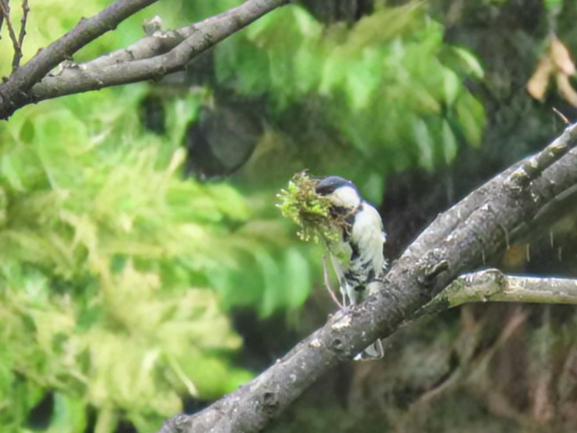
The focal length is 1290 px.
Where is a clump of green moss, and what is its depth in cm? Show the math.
Pixel: (310, 210)
Endpoints: (288, 182), (335, 241)
Size in the image = sqrt((335 - 288)**2 + (241 - 182)**2) = 75 px
Real size ~ 4.5 cm
Distance = focal length * real size / size in the image = 1290 * 4.5 / 75 = 77.4 cm
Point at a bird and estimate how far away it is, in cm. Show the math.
Pixel: (355, 247)
Endpoints: (343, 178), (374, 358)
Size in the image = sqrt((374 - 343)**2 + (358 - 178)**2) = 183 px
Real size ~ 13.5 cm
Distance = focal length * real size / size in the image = 1290 * 13.5 / 183 = 95.2 cm
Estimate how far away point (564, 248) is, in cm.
134.9
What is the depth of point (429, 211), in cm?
133.0
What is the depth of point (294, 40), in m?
1.296
